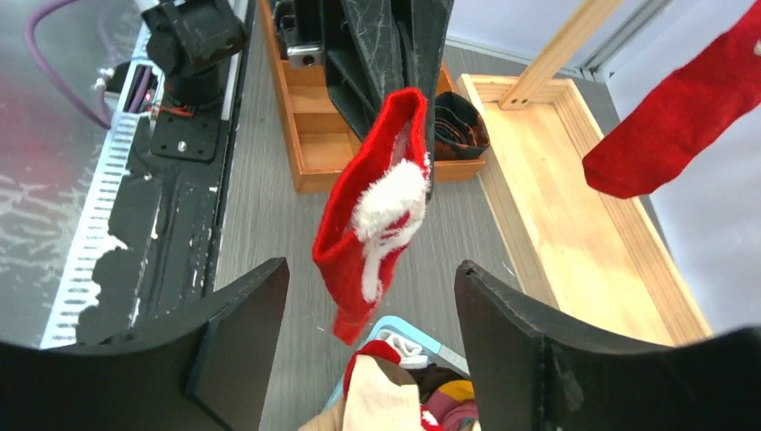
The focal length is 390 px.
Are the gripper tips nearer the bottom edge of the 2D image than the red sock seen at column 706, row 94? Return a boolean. True
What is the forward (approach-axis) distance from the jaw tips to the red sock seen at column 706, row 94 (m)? 0.189 m
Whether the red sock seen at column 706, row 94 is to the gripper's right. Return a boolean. True
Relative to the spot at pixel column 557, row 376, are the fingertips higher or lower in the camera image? Higher
